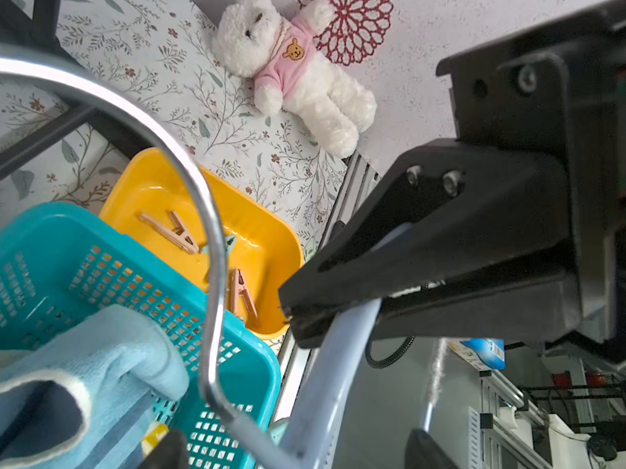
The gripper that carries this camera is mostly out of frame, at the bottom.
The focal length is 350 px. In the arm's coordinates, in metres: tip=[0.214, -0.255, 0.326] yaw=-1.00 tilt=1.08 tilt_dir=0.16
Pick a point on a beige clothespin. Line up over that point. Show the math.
Beige clothespin: pixel (180, 238)
Spot straight below the gripper: (119, 443)
Offset right in the image ≈ 0.037 m
Offset up in the image ≈ 0.211 m
Image right, in the arm's axes = (cos(yaw), sin(yaw)) = (cos(-1.00), sin(-1.00)) = (0.540, -0.841)
Image up, in the arm's axes = (-sin(yaw), cos(yaw)) = (0.841, 0.540)
Move = offset right * image right + offset up * image up = 0.037 * (0.540, -0.841) + 0.211 * (0.841, 0.540) = (0.197, 0.083) m
New position = tip + move = (0.214, -0.255) + (0.197, 0.083) = (0.411, -0.172) m
Distance to move = sqrt(0.197^2 + 0.083^2) = 0.214 m
Lined up to begin with (within 0.02 m)? 0.214 >= 0.02, so no
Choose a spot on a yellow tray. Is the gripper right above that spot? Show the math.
Yellow tray: pixel (149, 191)
Spot straight below the gripper: (119, 443)
Offset right in the image ≈ -0.008 m, ignoring height (the point only appears right of the landing spot because of the viewpoint)
Offset up in the image ≈ 0.259 m
Image right, in the arm's axes = (cos(yaw), sin(yaw)) = (cos(-1.00), sin(-1.00)) = (0.540, -0.841)
Image up, in the arm's axes = (-sin(yaw), cos(yaw)) = (0.841, 0.540)
Move = offset right * image right + offset up * image up = -0.008 * (0.540, -0.841) + 0.259 * (0.841, 0.540) = (0.213, 0.147) m
New position = tip + move = (0.214, -0.255) + (0.213, 0.147) = (0.427, -0.108) m
Distance to move = sqrt(0.213^2 + 0.147^2) = 0.259 m
Lined up (within 0.02 m)? 0.259 >= 0.02, so no
